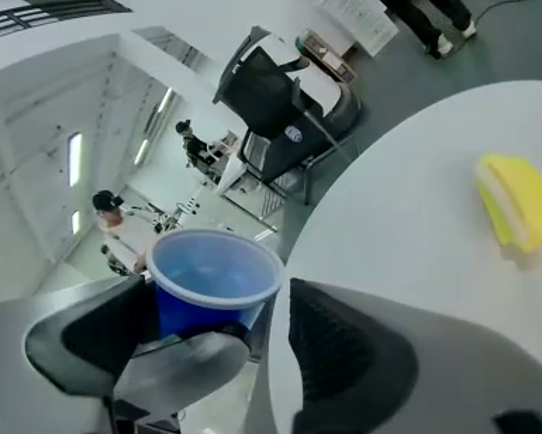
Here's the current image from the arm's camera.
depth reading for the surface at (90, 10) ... 1.3 m.
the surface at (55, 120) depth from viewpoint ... 1.5 m.
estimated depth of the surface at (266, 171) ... 1.4 m.
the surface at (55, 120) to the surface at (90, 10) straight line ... 1.7 m.
